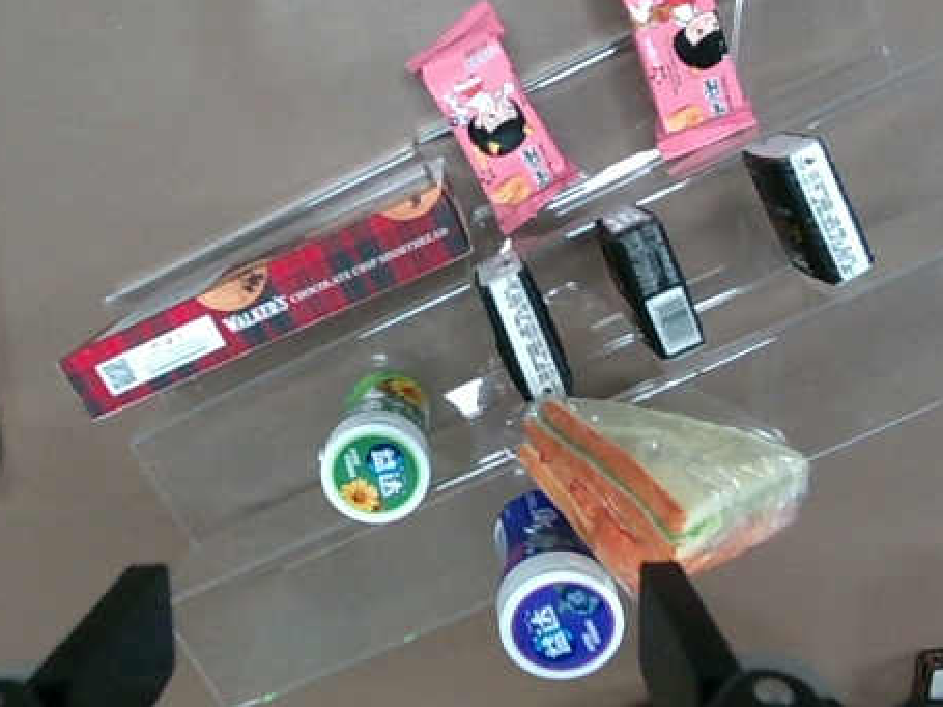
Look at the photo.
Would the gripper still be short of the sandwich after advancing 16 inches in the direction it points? Nope
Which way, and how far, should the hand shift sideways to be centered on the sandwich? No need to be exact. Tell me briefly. Estimate: 4 inches right.
